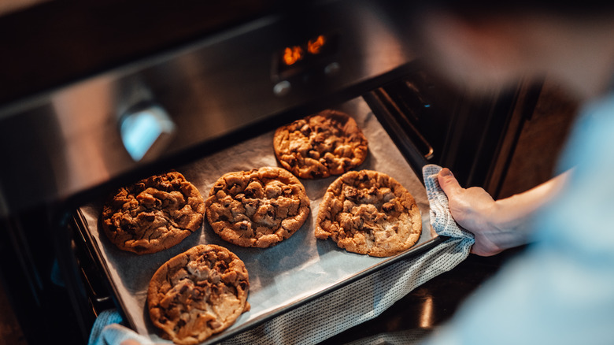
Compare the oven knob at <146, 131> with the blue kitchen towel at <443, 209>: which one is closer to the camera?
the oven knob

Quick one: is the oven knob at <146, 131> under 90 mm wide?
yes

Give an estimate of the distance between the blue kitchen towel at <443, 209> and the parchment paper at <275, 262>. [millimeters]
roughly 195 mm

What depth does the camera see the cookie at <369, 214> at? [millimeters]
roughly 941 mm

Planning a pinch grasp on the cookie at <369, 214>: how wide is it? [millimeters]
roughly 120 mm

